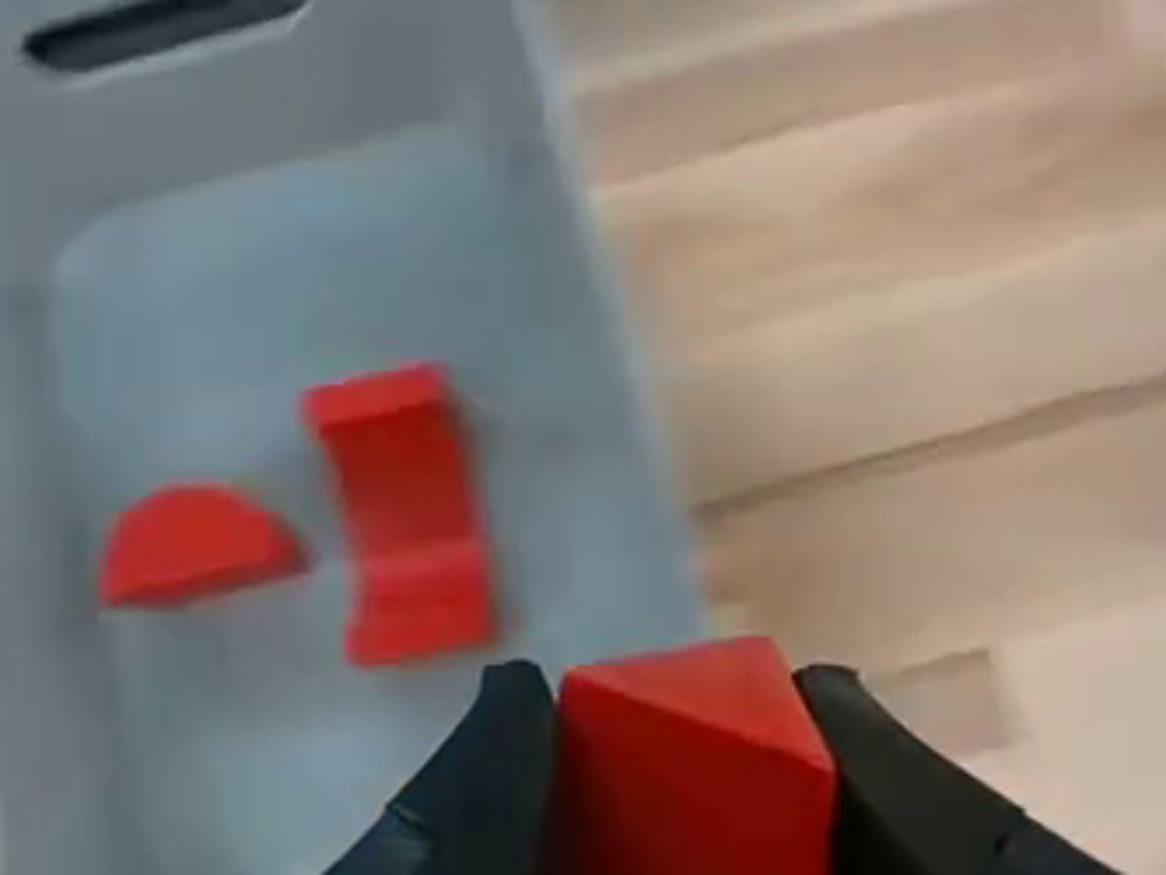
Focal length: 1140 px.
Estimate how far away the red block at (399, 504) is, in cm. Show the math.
Actual span: about 6.0 cm
Endpoints: (377, 376), (426, 652)
Span in the image = sqrt((426 - 377)^2 + (652 - 376)^2) = 280 px
Depth = focal length * actual span / span in the image = 1140 * 6.0 / 280 = 24.4 cm
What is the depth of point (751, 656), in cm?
10.4
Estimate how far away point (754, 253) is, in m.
0.274
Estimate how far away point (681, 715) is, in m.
0.084
